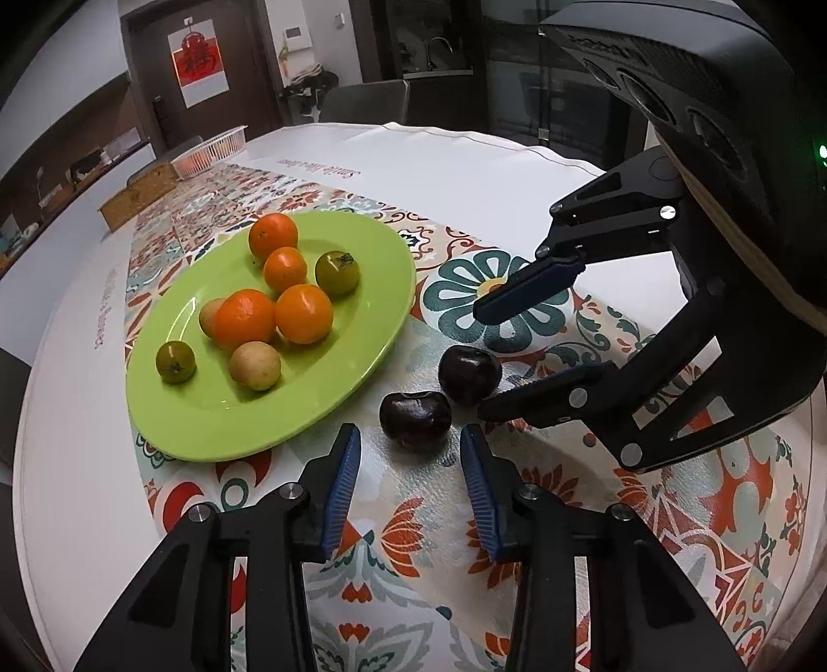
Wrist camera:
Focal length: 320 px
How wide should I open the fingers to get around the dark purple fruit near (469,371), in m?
0.03
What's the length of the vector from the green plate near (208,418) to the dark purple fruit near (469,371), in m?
0.13
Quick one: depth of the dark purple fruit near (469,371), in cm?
13
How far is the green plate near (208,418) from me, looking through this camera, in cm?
14
